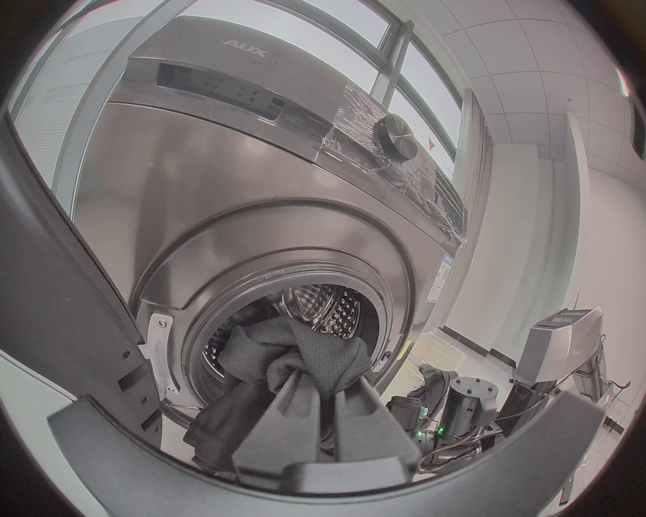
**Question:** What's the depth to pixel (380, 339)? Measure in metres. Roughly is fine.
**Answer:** 0.29 metres.

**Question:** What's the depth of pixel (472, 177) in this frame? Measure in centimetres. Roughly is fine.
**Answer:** 134 centimetres.

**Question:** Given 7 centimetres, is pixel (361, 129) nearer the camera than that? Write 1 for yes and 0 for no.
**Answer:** 0

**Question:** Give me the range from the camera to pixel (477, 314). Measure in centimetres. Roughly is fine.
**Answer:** 164 centimetres.

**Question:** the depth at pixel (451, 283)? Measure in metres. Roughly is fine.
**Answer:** 1.71 metres.

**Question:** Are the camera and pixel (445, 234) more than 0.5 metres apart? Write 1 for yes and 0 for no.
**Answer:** 0

